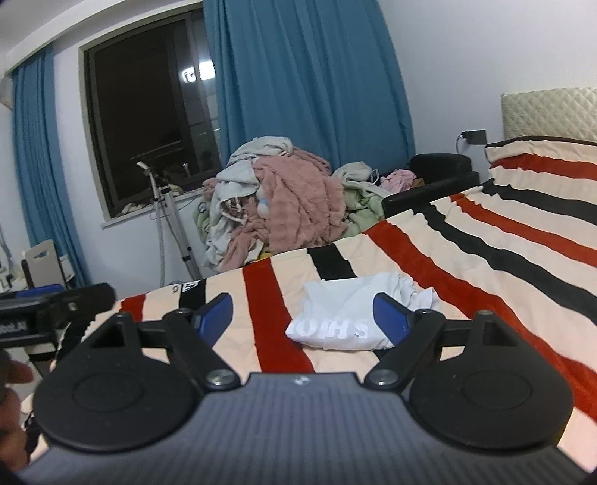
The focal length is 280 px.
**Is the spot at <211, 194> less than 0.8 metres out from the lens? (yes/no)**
no

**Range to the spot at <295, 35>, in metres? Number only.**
1.63

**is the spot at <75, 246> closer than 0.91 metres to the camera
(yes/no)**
no

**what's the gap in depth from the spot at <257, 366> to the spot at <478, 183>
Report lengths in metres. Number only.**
0.98

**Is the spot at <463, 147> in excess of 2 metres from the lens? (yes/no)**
no

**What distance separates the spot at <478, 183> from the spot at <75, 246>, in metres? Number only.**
2.76

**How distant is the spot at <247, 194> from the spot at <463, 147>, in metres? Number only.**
1.39

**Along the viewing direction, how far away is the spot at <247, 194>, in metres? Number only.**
1.36

